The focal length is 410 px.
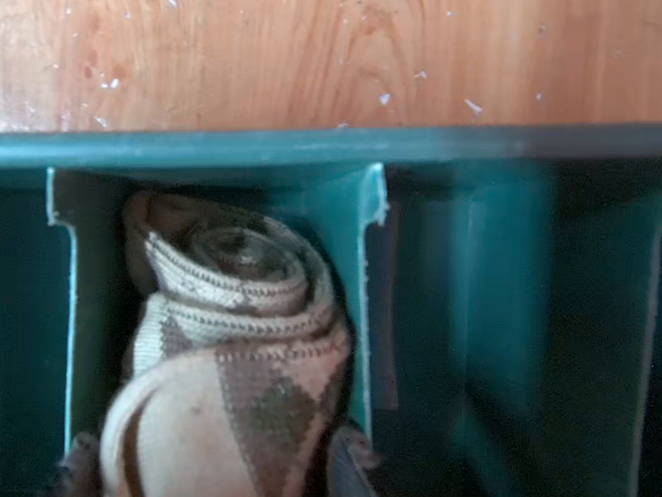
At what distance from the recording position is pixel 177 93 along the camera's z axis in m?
0.14

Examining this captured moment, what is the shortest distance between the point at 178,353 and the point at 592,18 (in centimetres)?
17.8

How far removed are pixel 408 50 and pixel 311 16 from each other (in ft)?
0.12

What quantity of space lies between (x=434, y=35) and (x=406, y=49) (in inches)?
0.42

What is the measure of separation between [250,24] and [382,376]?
0.13m

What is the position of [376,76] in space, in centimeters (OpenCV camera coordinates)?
(1.5, -5.9, 15.5)

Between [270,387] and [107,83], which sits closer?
[270,387]

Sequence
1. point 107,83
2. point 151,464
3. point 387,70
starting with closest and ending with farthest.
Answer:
point 151,464
point 107,83
point 387,70

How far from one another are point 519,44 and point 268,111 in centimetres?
9.2

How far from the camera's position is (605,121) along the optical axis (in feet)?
0.58

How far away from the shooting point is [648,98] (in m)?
0.18

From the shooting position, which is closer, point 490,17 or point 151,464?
point 151,464

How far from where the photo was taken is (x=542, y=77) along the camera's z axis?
168mm

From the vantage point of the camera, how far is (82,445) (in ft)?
0.23

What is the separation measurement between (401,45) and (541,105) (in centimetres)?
5.4

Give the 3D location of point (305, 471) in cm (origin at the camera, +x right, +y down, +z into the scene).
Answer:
(-0.6, 4.0, 8.3)

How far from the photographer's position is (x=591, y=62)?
17.2cm

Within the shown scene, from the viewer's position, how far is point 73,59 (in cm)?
12.8

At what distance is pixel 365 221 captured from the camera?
0.275 ft

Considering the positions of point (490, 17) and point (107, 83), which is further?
point (490, 17)

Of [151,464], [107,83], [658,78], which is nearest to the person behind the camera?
[151,464]

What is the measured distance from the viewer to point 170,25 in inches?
5.32

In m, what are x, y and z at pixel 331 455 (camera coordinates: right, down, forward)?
(-0.001, 0.037, 0.085)
